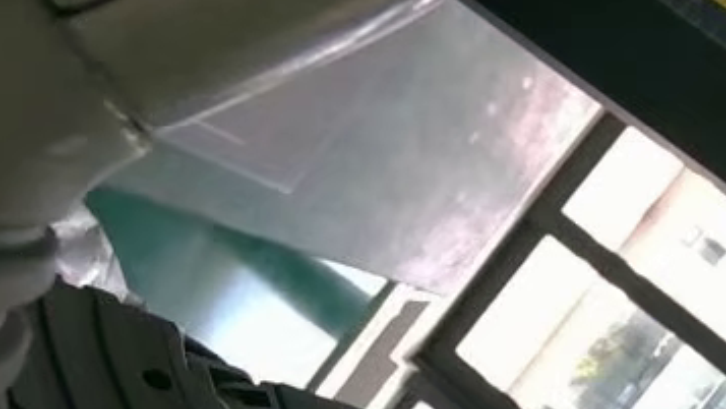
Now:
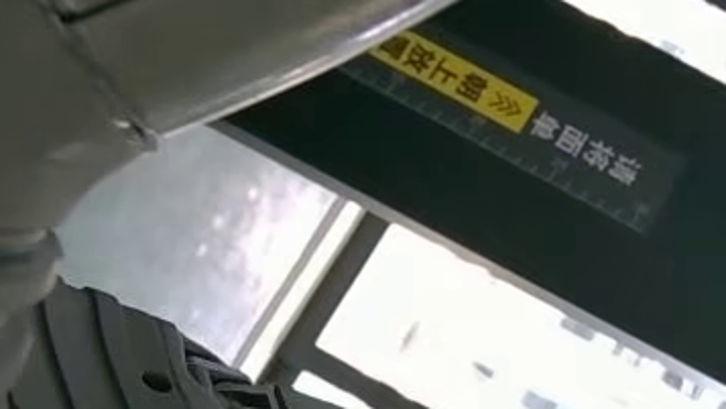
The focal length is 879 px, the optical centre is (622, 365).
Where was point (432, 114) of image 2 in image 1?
[723, 41]
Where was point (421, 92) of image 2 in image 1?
[716, 15]
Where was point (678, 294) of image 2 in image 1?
out of view
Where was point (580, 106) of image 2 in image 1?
out of view
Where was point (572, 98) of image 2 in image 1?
out of view
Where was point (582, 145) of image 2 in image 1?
out of view
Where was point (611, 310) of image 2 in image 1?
out of view
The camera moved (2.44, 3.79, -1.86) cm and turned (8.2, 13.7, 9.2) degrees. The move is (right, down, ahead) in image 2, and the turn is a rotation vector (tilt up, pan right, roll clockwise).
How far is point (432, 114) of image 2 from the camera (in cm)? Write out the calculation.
Same point in image 1: (723, 41)
Lens distortion: small
With the camera's turn undone = (723, 41) rotated by (-8.2, -13.7, -9.2) degrees = (471, 181)
Parallax in y = 181 - 114 = 67 px
Pixels from centre = 181 - 365 = -184 px
Depth = (focal length · move down - pixels from centre · move ahead) / parallax = (879 · 3.79 - (-184) · (-1.86)) / 67 = (3331.41 - 342.24) / 67 = 2989.17 / 67 = 44.6 cm
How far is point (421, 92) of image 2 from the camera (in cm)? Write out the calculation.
Same point in image 1: (716, 15)
Lens distortion: small
With the camera's turn undone = (716, 15) rotated by (-8.2, -13.7, -9.2) degrees = (460, 158)
Parallax in y = 158 - 92 = 66 px
Pixels from centre = 158 - 365 = -207 px
Depth = (focal length · move down - pixels from centre · move ahead) / parallax = (879 · 3.79 - (-207) · (-1.86)) / 66 = (3331.41 - 385.02) / 66 = 2946.39 / 66 = 44.6 cm
